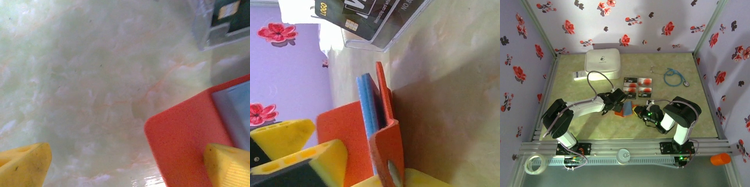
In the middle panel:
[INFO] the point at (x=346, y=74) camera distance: 37.3 cm
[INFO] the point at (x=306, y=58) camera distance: 78.8 cm
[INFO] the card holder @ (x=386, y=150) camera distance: 7.6 cm
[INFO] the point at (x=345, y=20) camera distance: 15.4 cm
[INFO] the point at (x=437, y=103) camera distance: 11.0 cm
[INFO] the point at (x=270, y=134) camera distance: 24.5 cm
